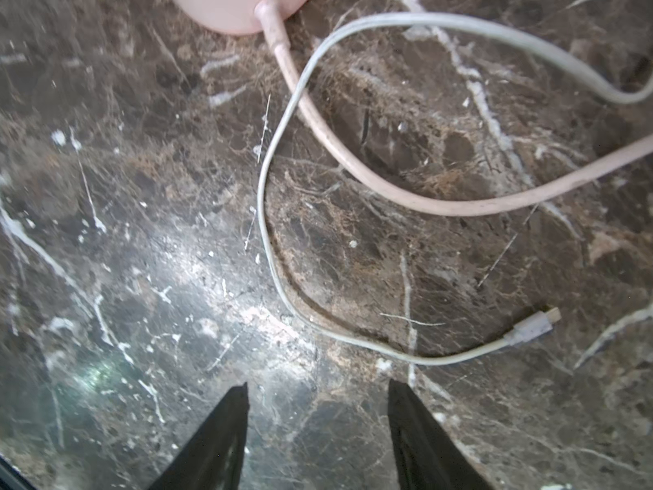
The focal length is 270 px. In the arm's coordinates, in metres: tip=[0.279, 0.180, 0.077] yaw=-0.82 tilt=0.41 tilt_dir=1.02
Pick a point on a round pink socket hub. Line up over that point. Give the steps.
Round pink socket hub: pixel (225, 16)
Spot straight below the gripper: (332, 327)
Error right in the picture ≈ -0.056 m
Error up in the picture ≈ 0.154 m
Picture right, in the arm's axes = (cos(yaw), sin(yaw)) = (cos(-0.82), sin(-0.82)) = (0.682, -0.731)
Picture up, in the arm's axes = (-sin(yaw), cos(yaw)) = (0.731, 0.682)
Move = error right * picture right + error up * picture up = -0.056 * (0.682, -0.731) + 0.154 * (0.731, 0.682) = (0.074, 0.146) m
Target = tip + move = (0.279, 0.180) + (0.074, 0.146) = (0.353, 0.326) m
Distance to move = sqrt(0.074^2 + 0.146^2) = 0.164 m
Lined up already (within 0.02 m)? 0.164 >= 0.02, so no
